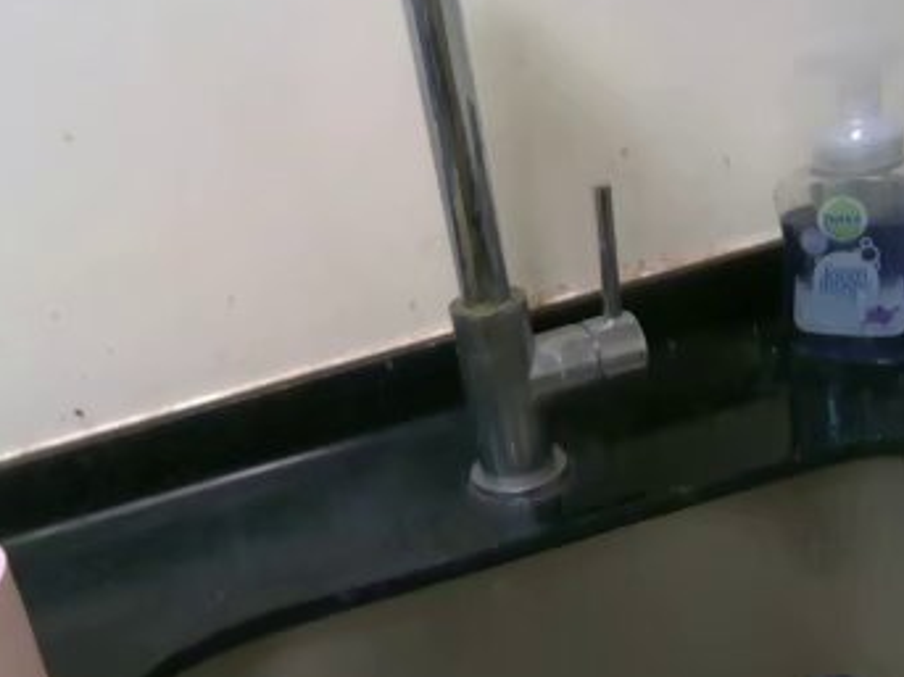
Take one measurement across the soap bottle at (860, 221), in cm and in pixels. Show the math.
True size ≈ 16.4 cm
Opposite edges: (855, 361), (867, 63)
Apparent size = √((867 - 855)² + (361 - 63)²) = 298 px
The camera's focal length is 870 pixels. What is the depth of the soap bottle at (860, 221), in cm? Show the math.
Distance = focal length × true size / apparent size = 870 × 16.4 / 298 = 47.9 cm
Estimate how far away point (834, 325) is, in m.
0.497
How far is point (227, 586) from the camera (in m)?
0.426
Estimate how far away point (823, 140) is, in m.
0.477
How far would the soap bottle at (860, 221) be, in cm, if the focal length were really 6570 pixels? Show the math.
Distance = focal length × true size / apparent size = 6570 × 16.4 / 298 = 361.6 cm
